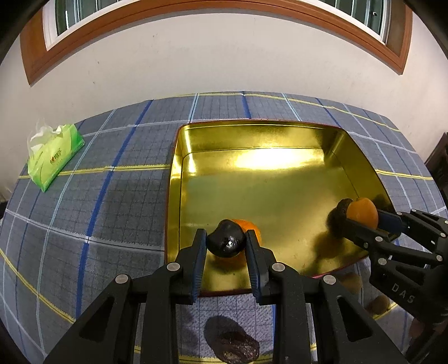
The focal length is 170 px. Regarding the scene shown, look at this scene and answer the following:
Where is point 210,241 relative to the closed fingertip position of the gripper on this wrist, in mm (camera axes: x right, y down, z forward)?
(-9, -1, -22)

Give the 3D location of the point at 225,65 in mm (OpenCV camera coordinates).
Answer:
(1, -357, 401)

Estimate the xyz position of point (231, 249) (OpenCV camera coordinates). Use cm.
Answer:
(0.4, 3.7, 10.4)

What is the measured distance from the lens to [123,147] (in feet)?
0.803

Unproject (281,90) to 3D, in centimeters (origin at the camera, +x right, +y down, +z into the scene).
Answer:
(18.4, -32.5, 47.0)

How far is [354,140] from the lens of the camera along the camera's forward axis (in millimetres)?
273

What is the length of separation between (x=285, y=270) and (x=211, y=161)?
0.565 ft

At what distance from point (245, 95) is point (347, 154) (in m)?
0.254

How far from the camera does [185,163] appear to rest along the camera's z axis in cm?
21.9

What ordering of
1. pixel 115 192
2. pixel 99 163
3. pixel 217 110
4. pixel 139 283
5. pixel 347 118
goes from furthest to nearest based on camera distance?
pixel 347 118 → pixel 217 110 → pixel 99 163 → pixel 115 192 → pixel 139 283

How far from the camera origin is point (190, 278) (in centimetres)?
7.0

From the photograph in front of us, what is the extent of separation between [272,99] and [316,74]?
0.899 feet

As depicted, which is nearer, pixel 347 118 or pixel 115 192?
pixel 115 192

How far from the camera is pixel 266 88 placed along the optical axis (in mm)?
467

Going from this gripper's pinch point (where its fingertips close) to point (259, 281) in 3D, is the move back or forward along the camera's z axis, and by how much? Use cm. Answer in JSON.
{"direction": "back", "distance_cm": 6.1}

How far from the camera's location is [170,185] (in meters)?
0.139

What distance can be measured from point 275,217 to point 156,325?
0.517 ft

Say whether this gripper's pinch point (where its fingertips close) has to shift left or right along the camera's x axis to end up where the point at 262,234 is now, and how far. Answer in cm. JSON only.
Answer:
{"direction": "right", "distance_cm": 3.8}

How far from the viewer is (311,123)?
202mm

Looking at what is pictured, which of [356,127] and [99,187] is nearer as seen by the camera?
[99,187]

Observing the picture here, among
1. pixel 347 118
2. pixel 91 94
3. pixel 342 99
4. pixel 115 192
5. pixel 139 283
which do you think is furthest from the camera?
pixel 342 99

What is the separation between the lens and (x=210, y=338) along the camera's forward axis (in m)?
0.109

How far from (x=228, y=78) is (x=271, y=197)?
419 millimetres

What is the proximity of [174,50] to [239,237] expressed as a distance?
1.642ft

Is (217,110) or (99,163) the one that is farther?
(217,110)

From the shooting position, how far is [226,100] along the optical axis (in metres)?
0.328

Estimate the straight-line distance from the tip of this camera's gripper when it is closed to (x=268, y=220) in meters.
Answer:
0.065
